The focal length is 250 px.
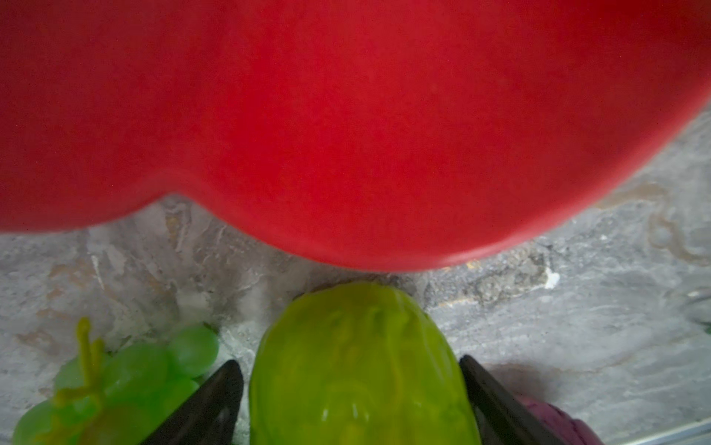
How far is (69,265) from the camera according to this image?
0.321 feet

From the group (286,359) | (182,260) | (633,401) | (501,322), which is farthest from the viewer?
(633,401)

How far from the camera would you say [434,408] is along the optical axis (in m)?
0.059

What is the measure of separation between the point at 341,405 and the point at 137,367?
0.262 feet

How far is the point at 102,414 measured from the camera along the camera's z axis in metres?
0.076

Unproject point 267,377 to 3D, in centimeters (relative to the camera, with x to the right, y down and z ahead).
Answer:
(-2.2, 3.8, 6.8)

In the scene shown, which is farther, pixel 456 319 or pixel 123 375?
pixel 456 319

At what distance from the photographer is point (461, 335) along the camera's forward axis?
0.398 ft

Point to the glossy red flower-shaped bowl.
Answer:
(345, 246)

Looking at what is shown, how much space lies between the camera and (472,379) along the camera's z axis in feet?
0.265

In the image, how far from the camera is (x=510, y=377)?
0.135 metres

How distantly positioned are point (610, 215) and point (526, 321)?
54 mm

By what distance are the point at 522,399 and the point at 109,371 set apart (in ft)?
0.599

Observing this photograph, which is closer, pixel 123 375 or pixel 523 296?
pixel 123 375

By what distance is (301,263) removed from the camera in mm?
102

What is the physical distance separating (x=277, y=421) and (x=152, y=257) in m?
0.079

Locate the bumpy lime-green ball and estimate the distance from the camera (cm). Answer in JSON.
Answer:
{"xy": [358, 339], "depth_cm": 6.6}

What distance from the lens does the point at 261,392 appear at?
67 mm

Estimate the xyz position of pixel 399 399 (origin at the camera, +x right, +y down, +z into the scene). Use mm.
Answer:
(12, 36, 57)
